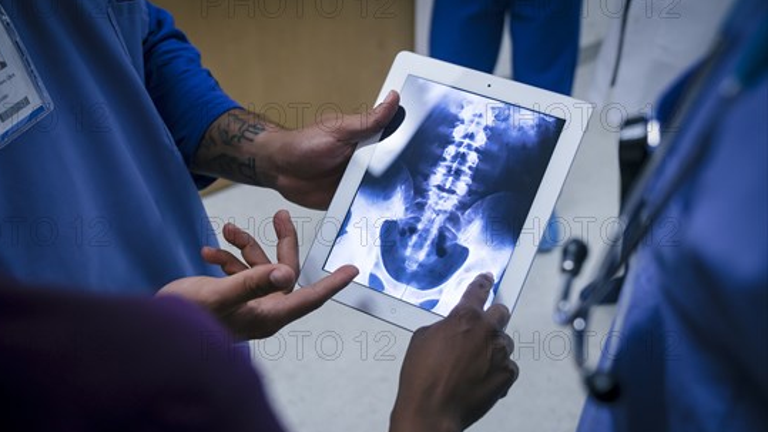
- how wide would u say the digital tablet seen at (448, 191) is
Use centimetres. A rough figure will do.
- approximately 20 cm
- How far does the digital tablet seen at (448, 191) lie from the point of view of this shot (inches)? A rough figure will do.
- approximately 32 in
